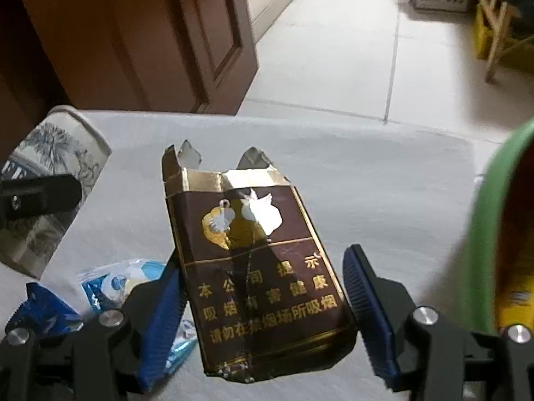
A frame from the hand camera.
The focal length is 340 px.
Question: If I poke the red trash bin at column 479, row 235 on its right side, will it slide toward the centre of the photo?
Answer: Yes.

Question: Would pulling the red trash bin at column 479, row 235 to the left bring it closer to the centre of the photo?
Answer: Yes.

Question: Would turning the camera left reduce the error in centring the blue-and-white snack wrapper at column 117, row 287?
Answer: Yes.

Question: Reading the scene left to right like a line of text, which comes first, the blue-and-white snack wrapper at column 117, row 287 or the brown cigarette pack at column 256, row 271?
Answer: The blue-and-white snack wrapper.

